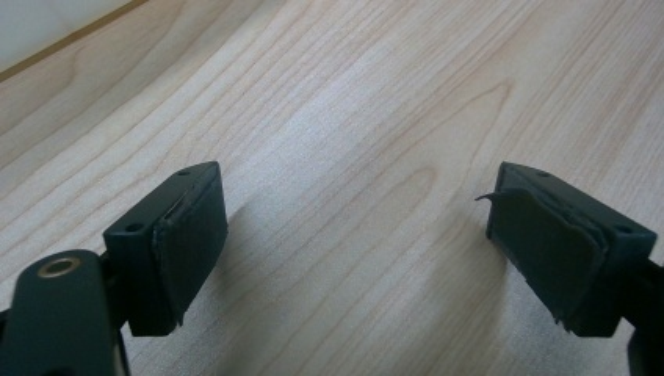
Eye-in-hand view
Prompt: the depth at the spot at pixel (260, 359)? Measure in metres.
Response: 0.087 m

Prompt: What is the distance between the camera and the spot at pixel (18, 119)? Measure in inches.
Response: 4.6 in

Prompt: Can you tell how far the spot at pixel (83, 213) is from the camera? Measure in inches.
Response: 4.1 in

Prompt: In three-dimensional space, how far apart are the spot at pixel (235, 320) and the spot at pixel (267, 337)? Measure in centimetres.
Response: 1.0 cm

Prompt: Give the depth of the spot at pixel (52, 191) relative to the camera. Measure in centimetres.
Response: 10.7 cm

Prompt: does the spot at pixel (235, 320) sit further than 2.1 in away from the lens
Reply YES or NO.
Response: YES

